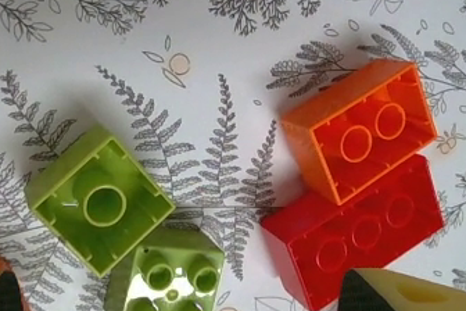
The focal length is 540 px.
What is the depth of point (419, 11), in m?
0.216
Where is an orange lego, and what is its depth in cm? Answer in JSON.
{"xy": [366, 131], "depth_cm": 18.7}
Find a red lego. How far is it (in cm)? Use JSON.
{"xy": [352, 231], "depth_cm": 19.3}
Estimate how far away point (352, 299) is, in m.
0.087
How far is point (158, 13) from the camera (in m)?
0.179
